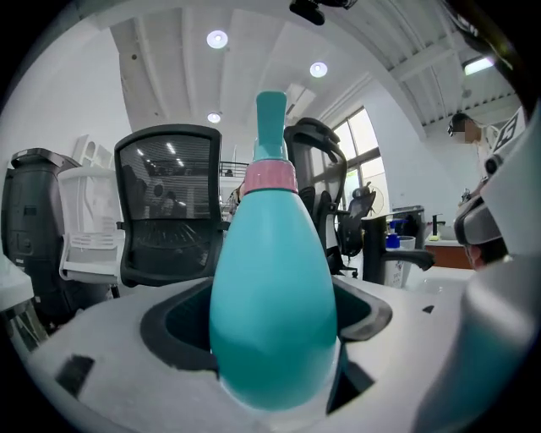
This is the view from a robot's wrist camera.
**From where the camera stands, is point (x=169, y=243) or point (x=363, y=171) closer? Tell me briefly.**
In the comparison between point (x=169, y=243) and point (x=363, y=171), the closer to the camera is point (x=169, y=243).

**Compute the depth of point (x=357, y=177) in camera coordinates. (Unit: cm) Tell me briefly.**
Looking through the camera, point (x=357, y=177) is about 380 cm away.

**Please estimate how far point (x=363, y=171) lies from point (x=357, y=177). (Unit: cm) Tell me briefly.**
The 3D distance between point (x=363, y=171) and point (x=357, y=177) comes to 27 cm.

**Determine whether point (x=227, y=155) is located at a distance greater than 900 cm from the camera. Yes or no?**
No.

**Depth to point (x=193, y=206), please. (Unit: cm) Tell me briefly.**
The depth of point (x=193, y=206) is 44 cm.

